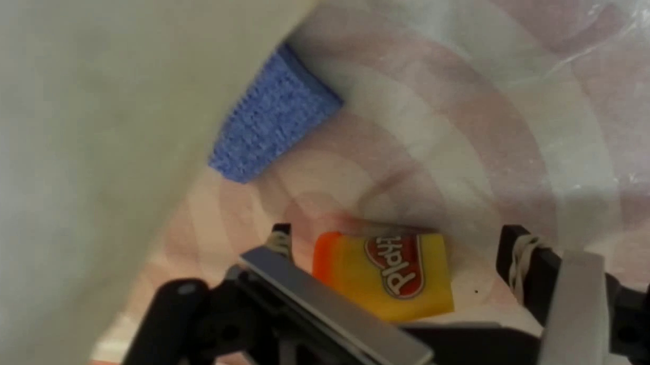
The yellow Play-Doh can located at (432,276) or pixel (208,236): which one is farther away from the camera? pixel (208,236)
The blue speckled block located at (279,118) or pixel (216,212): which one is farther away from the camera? pixel (216,212)
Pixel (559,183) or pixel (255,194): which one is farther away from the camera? pixel (255,194)
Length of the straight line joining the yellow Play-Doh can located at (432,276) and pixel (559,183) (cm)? about 6.4cm
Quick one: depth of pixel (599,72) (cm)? about 13.8cm
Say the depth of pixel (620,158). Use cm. about 14.7cm
